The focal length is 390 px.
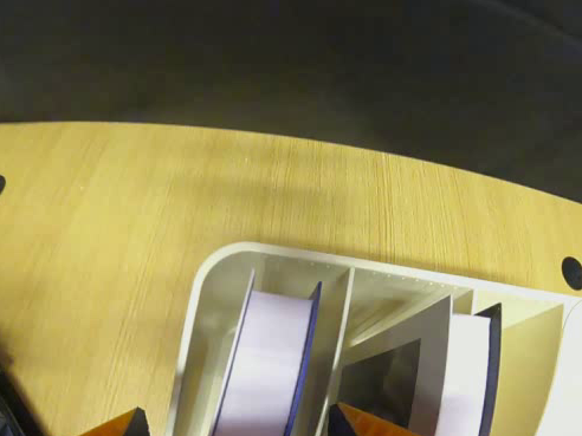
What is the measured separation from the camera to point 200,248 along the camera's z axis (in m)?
0.41

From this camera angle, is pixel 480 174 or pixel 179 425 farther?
pixel 480 174

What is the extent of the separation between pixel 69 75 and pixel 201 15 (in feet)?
0.69

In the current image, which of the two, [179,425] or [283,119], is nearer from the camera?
[179,425]

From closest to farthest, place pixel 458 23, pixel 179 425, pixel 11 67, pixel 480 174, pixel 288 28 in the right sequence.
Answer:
pixel 179 425, pixel 458 23, pixel 288 28, pixel 11 67, pixel 480 174

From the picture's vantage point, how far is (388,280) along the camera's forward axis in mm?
218

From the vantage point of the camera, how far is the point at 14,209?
16.40 inches

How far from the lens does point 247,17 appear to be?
0.28 metres

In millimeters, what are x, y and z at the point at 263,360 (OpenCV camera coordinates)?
(-9, 60, 131)

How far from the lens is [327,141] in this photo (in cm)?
49.1

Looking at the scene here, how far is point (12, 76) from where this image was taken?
0.36 meters

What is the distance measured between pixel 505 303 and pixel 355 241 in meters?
0.21

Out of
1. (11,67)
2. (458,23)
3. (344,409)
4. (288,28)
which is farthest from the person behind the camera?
(11,67)

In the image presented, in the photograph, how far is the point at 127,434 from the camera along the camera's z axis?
0.347 feet

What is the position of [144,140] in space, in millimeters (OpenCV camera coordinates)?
(-197, -128, 489)

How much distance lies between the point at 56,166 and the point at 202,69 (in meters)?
0.27

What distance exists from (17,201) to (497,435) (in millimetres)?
620

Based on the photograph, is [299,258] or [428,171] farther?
[428,171]

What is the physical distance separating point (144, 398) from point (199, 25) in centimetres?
40.8

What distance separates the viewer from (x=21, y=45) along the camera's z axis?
310 millimetres

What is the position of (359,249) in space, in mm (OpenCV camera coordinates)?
(76, 39, 415)

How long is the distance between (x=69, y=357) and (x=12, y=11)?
43.0cm

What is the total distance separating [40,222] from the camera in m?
0.41
